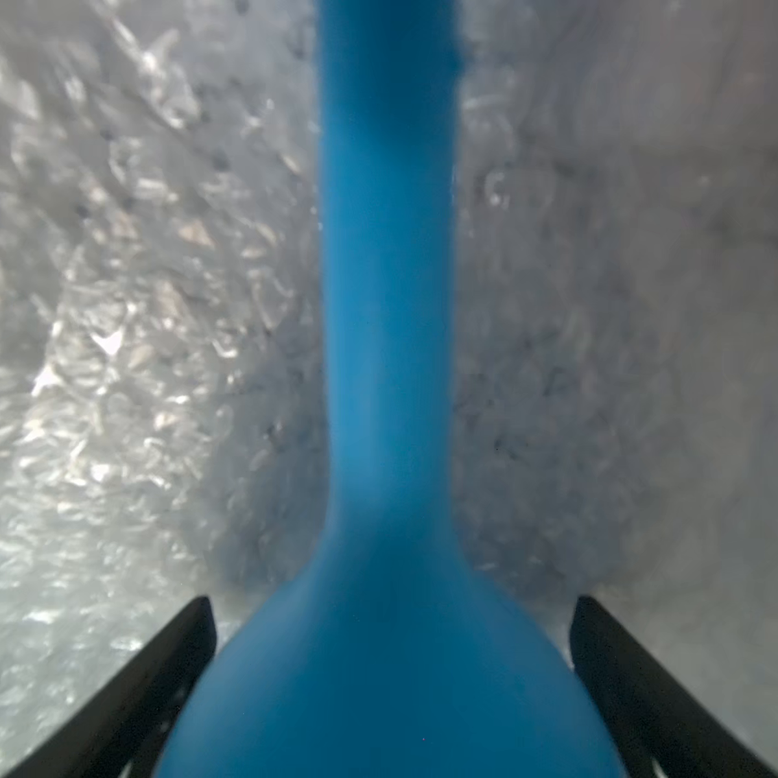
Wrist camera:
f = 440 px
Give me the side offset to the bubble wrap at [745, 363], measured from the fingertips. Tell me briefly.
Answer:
2.2 in right, roughly.
